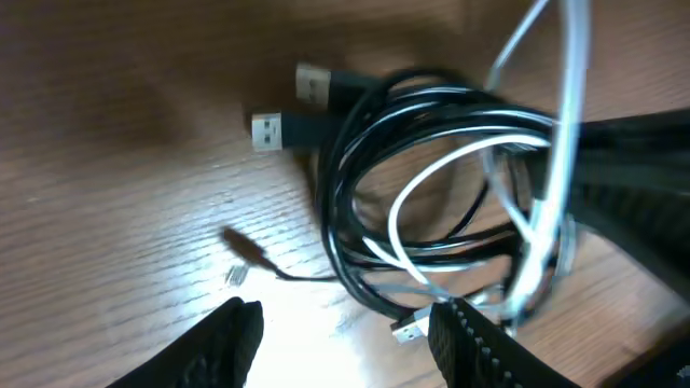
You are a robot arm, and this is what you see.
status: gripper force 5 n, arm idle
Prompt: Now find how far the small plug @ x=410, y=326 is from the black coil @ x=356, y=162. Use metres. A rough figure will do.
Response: 0.08 m.

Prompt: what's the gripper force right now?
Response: 5 n

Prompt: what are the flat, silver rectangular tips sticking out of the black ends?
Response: usb connectors

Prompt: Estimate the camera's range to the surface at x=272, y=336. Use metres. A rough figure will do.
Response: 0.17 m.

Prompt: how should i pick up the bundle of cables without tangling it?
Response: grip the whole bundle together, gently

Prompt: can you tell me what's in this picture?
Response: a gripper is reaching toward a tangle of black and white cables with usb plugs on a shiny brown wooden surface.

